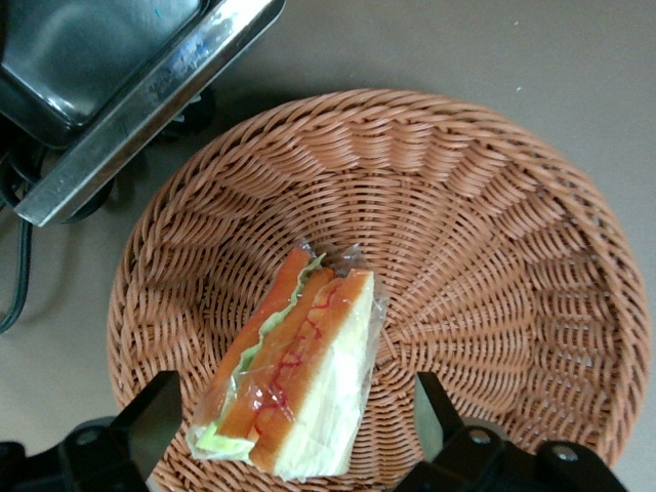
Let me know the depth of the wrapped sandwich near <297, 379>. Use millimeters. Answer in JSON.
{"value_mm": 162}
Tell me how to nudge the arm so it's aiming right at the basket near <491, 236>. Use millimeters. Answer in JSON. Use signs: + is right and up.
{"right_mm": 109, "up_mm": 48}
Tell me whether the jaws would still fall short of the basket near <491, 236> once pushed 50mm along their axis. Answer in JSON.
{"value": true}
